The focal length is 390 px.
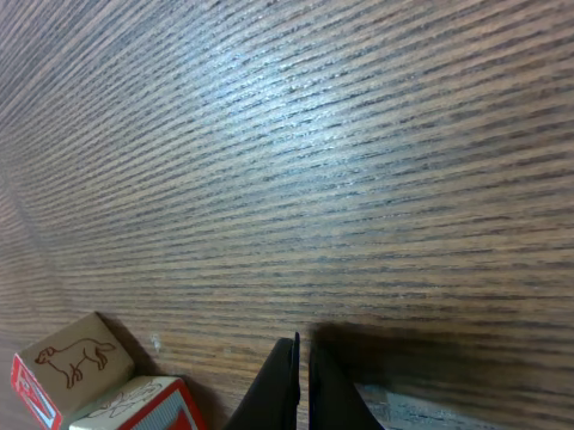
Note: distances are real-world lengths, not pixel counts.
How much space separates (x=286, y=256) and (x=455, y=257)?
0.127 feet

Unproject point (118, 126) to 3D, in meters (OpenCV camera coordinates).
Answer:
(-0.048, -0.026, 0.113)

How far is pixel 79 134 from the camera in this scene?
0.415 feet

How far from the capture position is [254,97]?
0.274 feet

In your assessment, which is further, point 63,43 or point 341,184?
point 63,43

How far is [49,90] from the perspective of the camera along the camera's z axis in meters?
0.128

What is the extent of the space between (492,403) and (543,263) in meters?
0.032

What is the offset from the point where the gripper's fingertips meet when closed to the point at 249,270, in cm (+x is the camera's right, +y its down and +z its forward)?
(-1.4, -2.0, 0.7)

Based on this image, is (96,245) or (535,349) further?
(96,245)

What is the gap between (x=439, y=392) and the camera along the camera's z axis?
8.1 cm

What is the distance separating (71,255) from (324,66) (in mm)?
134

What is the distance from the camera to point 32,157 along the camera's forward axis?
149mm

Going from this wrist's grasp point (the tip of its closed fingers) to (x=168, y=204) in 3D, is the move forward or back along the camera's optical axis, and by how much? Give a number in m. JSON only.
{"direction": "forward", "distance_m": 0.018}

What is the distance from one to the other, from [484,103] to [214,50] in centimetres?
5.7

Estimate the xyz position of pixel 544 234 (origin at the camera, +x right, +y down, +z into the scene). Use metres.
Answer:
(0.042, 0.003, 0.060)

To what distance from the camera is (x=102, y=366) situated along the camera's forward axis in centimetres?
14.9

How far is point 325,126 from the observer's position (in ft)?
0.250

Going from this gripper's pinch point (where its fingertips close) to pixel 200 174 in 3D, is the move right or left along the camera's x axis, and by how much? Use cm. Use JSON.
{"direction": "left", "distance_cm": 2.6}

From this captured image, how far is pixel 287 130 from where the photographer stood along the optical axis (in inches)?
3.22

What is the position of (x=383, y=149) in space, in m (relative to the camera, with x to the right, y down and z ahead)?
(0.018, -0.012, 0.071)

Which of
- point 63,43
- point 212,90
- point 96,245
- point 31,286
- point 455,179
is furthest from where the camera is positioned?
point 31,286

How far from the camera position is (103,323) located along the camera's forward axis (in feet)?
0.523

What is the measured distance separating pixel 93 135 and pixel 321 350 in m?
0.095

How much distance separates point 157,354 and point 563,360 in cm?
12.7

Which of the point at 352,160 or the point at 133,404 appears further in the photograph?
the point at 133,404

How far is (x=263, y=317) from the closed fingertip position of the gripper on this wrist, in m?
0.016

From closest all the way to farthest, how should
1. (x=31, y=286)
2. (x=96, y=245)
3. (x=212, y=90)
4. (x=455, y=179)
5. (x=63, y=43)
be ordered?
(x=455, y=179)
(x=212, y=90)
(x=63, y=43)
(x=96, y=245)
(x=31, y=286)
